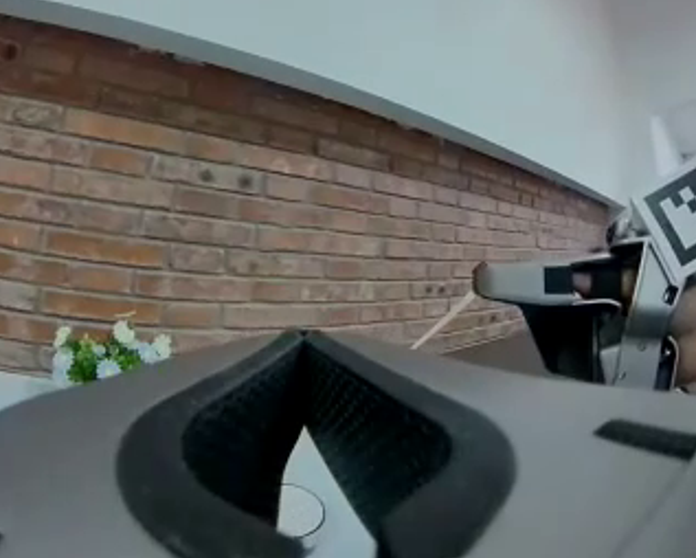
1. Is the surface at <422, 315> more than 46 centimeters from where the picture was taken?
Yep.
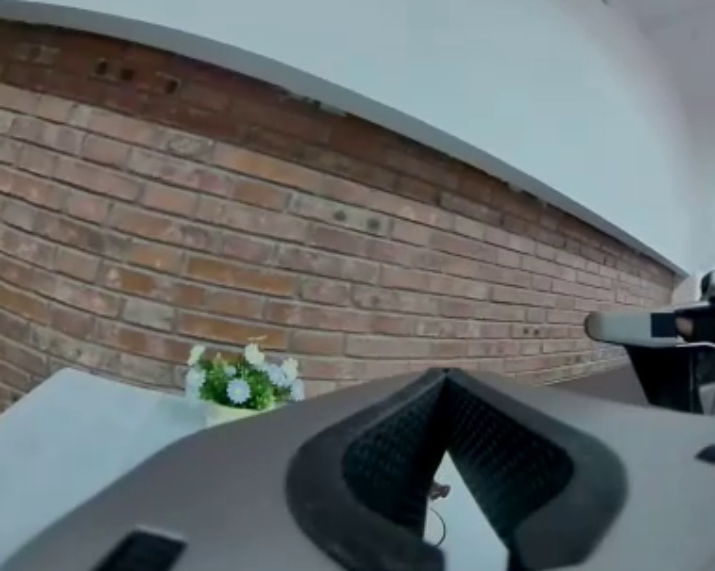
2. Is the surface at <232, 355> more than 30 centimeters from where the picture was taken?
Yep.
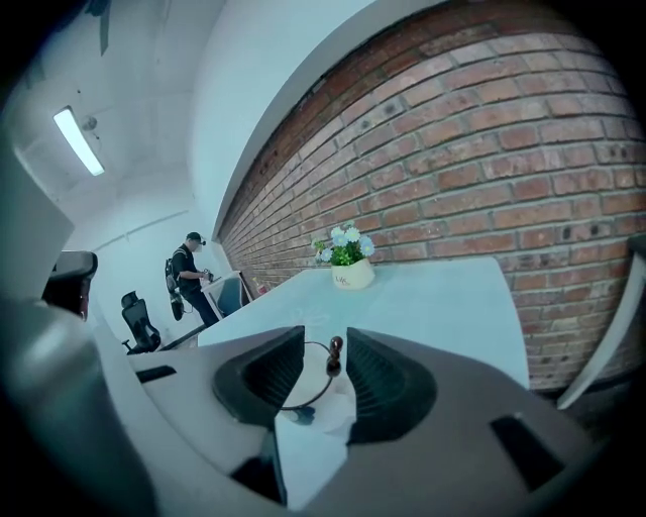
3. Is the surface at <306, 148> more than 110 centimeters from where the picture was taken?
Nope.
